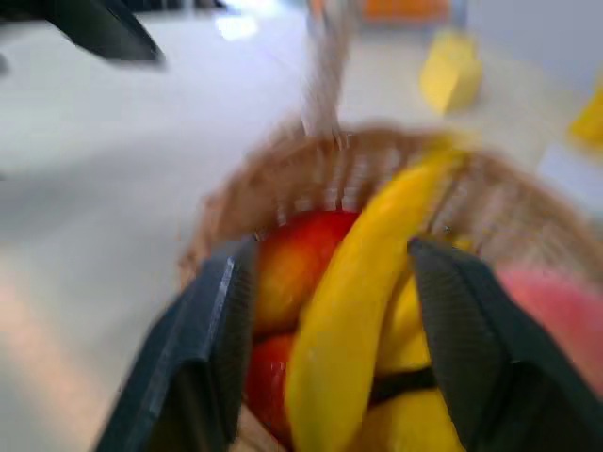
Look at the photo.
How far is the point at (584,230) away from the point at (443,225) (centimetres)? ~7.9 centimetres
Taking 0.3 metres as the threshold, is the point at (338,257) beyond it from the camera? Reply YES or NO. NO.
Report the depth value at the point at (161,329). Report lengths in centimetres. 6.4 centimetres from the camera.
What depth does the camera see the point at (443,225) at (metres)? I'd say 0.250 metres.
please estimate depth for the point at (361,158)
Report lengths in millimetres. The depth is 228 millimetres.
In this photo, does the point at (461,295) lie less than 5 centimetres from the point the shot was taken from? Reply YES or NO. NO.
